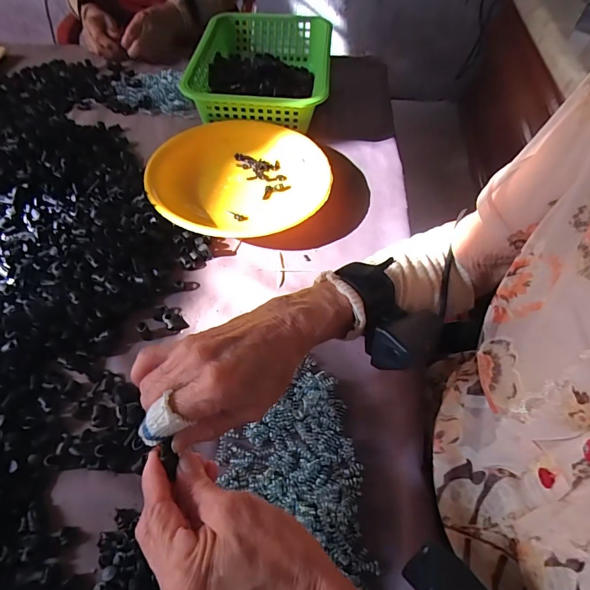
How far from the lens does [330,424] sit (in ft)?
1.22

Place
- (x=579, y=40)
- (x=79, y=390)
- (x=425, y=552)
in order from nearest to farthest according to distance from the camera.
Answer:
1. (x=425, y=552)
2. (x=79, y=390)
3. (x=579, y=40)

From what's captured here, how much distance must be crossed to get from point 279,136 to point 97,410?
457 mm

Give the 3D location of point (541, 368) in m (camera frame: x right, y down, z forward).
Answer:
(0.148, 0.044, 0.248)

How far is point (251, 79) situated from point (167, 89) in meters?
0.16

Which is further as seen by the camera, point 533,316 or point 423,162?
point 423,162

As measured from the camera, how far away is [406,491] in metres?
0.34

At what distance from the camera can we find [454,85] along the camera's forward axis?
1.59 meters

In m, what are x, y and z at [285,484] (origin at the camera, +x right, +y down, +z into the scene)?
(-0.009, 0.164, 0.341)

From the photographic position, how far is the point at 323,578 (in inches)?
8.17

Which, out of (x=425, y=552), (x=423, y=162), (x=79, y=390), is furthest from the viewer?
(x=423, y=162)

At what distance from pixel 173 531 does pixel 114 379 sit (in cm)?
21.7

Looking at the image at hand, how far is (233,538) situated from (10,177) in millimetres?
534

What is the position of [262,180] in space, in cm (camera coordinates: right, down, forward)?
(-4.8, -16.6, 57.1)

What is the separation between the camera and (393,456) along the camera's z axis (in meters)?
0.35

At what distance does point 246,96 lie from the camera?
0.56 meters

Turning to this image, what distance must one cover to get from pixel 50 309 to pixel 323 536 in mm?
346

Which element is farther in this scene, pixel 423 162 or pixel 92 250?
pixel 423 162

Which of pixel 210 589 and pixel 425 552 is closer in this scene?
pixel 210 589

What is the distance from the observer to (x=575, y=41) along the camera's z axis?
1.04 m

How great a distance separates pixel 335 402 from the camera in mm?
384

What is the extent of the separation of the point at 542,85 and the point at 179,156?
4.075 feet

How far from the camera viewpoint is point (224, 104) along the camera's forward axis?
581 millimetres
